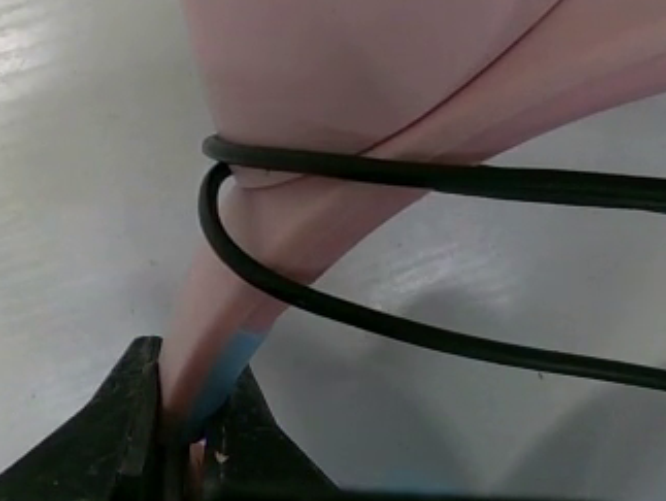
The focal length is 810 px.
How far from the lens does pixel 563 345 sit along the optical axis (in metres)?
0.242

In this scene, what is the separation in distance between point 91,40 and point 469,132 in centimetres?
12.3

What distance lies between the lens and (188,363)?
10.5 cm

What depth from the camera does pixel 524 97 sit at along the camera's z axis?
0.084 meters

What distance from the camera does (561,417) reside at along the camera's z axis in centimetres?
25.0

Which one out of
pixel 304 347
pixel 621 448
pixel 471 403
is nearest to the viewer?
pixel 304 347

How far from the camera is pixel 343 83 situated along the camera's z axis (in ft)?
0.285

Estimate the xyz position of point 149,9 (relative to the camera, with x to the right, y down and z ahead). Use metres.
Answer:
(-0.042, -0.055, 0.183)

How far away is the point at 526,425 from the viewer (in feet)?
0.811

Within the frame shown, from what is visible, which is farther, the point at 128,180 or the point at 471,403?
the point at 471,403

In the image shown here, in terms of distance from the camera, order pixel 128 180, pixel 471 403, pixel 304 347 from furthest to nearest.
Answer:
pixel 471 403 > pixel 304 347 > pixel 128 180

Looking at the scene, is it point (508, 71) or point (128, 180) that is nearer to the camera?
point (508, 71)

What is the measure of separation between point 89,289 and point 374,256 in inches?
2.93

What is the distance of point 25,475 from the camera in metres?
0.083

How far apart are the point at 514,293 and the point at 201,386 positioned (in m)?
0.141

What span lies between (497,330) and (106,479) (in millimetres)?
166

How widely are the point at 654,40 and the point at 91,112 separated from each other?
13.7cm

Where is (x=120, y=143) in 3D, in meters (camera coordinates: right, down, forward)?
(-0.051, -0.026, 0.190)

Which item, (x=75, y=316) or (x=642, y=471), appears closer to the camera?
(x=75, y=316)

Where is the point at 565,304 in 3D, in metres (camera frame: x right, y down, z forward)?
(0.065, 0.015, 0.238)

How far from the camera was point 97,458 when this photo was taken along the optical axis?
0.292 feet

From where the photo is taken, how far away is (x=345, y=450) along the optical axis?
0.233 meters
